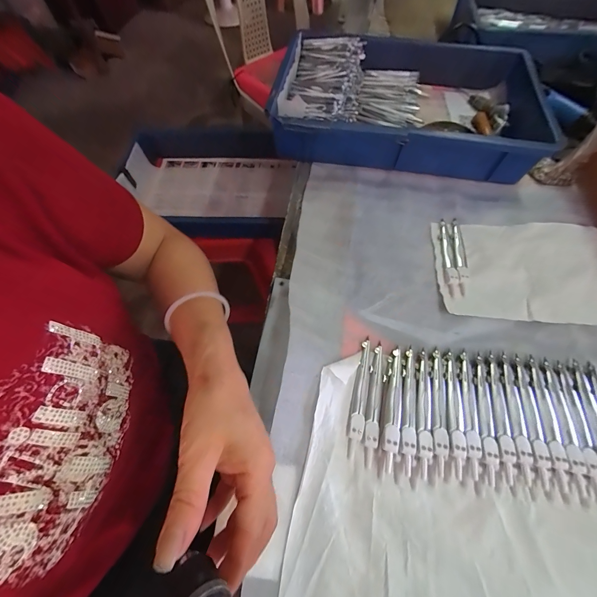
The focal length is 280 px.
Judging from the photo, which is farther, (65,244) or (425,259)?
(425,259)

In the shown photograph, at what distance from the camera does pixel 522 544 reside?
0.25 meters

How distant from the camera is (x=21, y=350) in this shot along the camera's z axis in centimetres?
17.7

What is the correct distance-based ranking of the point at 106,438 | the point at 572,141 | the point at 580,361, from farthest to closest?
the point at 572,141 → the point at 580,361 → the point at 106,438

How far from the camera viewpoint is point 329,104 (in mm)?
431

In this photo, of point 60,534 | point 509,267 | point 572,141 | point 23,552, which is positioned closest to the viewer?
point 23,552

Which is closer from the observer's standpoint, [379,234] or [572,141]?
[379,234]

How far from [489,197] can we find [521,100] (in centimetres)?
20.9

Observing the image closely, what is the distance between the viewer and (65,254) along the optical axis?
0.712 feet

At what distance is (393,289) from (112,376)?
323 mm

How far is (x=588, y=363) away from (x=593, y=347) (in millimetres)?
24

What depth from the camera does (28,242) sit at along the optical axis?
7.47 inches

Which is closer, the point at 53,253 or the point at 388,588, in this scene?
the point at 53,253

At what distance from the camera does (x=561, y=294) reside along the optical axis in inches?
13.90

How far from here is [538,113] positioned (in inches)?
18.28

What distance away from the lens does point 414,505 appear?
0.26 m

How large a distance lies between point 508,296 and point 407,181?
0.761 ft

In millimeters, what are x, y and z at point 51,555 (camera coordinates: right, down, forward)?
(-164, 171, 185)

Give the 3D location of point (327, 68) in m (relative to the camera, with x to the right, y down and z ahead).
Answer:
(0.051, -0.407, 0.493)

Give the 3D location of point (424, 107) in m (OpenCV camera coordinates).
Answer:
(0.239, -0.362, 0.529)

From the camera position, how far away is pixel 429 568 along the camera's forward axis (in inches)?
9.44

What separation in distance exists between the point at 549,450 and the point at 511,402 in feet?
0.16

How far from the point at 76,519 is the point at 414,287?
1.311 feet
